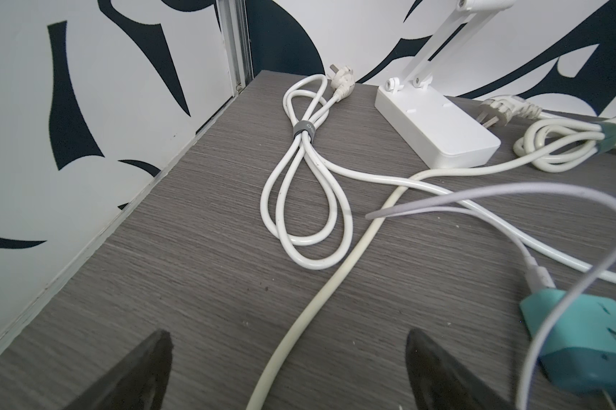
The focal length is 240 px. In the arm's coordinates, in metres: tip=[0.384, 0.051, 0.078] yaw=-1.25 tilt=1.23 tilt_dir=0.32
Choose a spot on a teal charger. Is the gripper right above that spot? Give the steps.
Teal charger: at (565, 357)
Spot straight below the gripper: (283, 379)
Gap right in the picture ~ 0.148 m
Gap up in the picture ~ 0.004 m
Picture right, in the arm's axes = (cos(yaw), sin(yaw)) = (cos(-1.25), sin(-1.25)) = (0.315, -0.949)
Picture up, in the arm's axes = (-sin(yaw), cos(yaw)) = (0.949, 0.315)
Move = gap right * picture right + gap up * picture up = 0.148 * (0.315, -0.949) + 0.004 * (0.949, 0.315) = (0.050, -0.139) m
New position = tip + move = (0.384, 0.051) + (0.050, -0.139) = (0.434, -0.088) m
Distance to move = sqrt(0.050**2 + (-0.139)**2) = 0.148 m
Lined up (within 0.02 m)? 0.148 >= 0.02, so no
